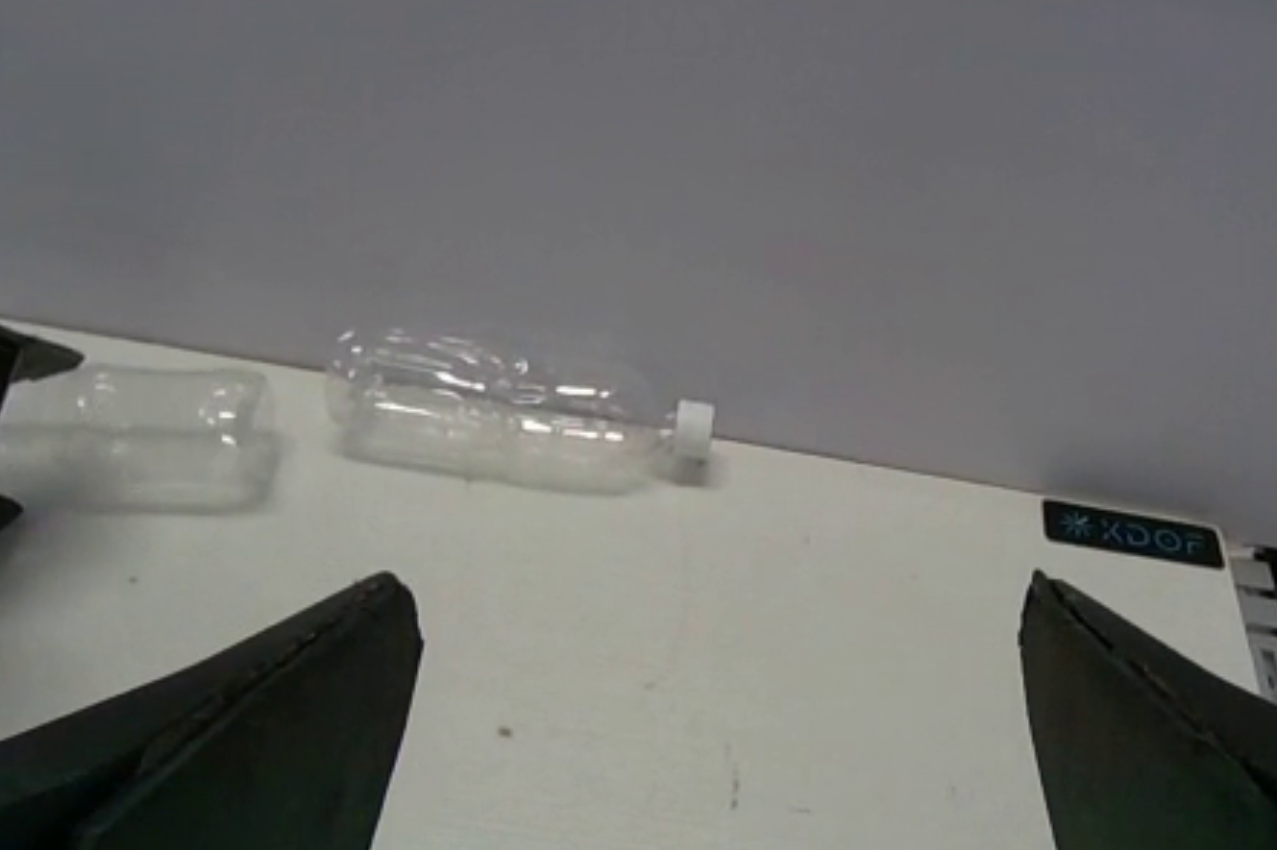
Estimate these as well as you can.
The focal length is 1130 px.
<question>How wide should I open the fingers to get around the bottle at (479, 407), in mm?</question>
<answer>78 mm.</answer>
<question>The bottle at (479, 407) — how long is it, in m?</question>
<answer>0.221 m.</answer>
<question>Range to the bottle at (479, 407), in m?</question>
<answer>0.646 m.</answer>
